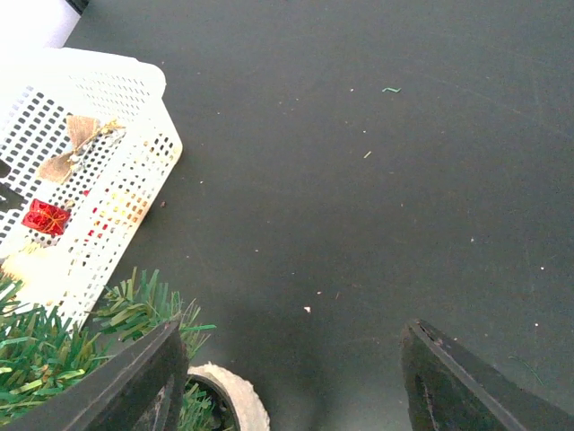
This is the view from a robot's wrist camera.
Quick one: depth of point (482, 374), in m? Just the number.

0.061

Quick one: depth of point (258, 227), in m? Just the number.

0.367

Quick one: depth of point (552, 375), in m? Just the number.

0.244

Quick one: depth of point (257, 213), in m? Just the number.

0.374

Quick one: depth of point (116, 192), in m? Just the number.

0.349

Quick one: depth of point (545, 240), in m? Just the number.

0.276

